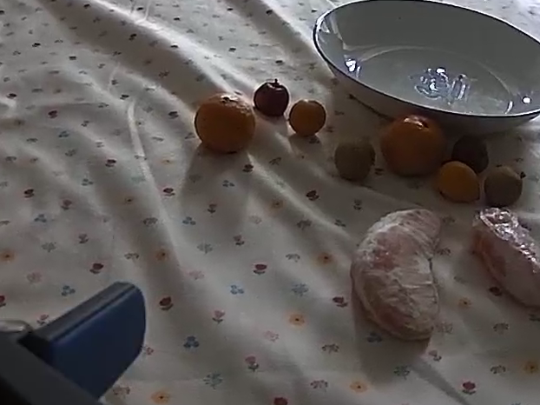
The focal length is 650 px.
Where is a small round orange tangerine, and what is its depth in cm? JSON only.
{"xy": [222, 116], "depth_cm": 40.4}
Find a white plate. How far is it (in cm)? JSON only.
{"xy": [458, 66], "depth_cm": 55.9}
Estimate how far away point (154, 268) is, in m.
0.320
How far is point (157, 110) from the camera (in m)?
0.445
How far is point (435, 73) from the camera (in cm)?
54.5
